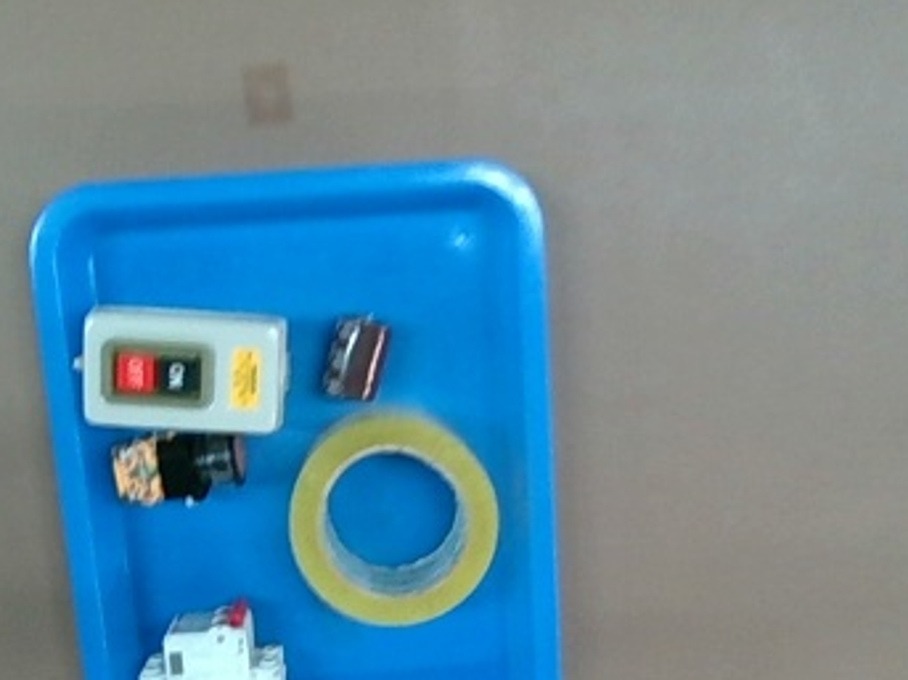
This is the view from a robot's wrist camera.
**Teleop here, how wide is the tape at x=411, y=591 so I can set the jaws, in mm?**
108

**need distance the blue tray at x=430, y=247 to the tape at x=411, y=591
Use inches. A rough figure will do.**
7

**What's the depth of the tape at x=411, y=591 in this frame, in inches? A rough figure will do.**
22

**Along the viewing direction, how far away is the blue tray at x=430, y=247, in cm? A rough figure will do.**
56

